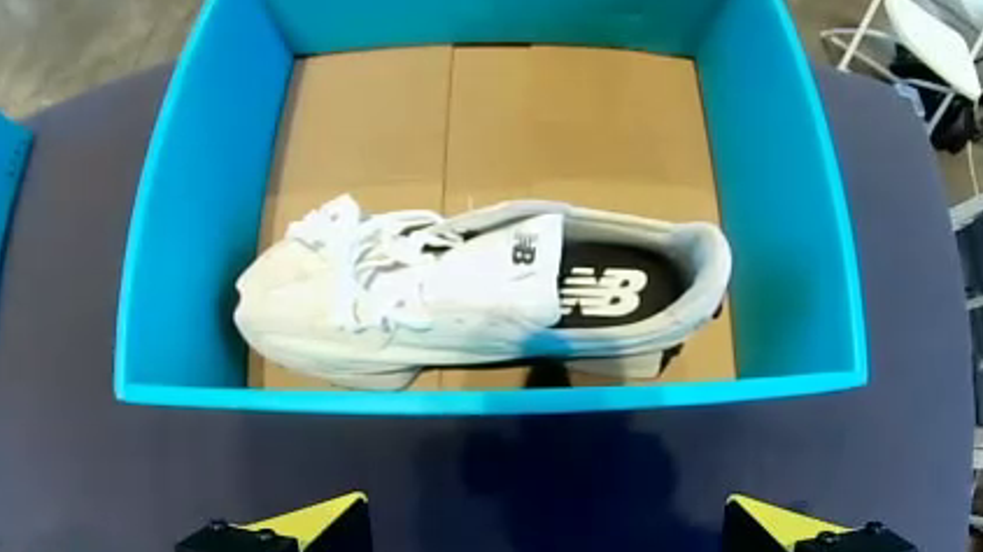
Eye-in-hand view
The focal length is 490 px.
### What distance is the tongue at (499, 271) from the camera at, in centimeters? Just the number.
21.7

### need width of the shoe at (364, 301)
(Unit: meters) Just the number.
0.076

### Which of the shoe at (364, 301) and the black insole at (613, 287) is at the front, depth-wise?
shoe

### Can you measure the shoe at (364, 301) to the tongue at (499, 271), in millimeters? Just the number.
74

